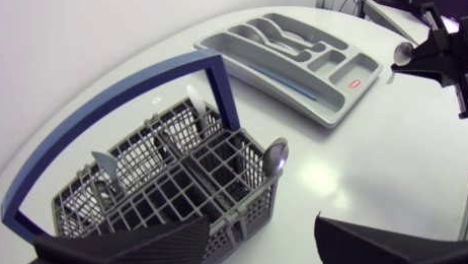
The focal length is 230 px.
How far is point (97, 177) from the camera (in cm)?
19.0
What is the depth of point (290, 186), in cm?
32.3
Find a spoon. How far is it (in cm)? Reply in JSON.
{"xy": [275, 157], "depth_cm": 18.5}
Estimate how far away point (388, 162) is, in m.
0.345
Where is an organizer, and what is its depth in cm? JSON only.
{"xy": [282, 61], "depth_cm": 42.9}
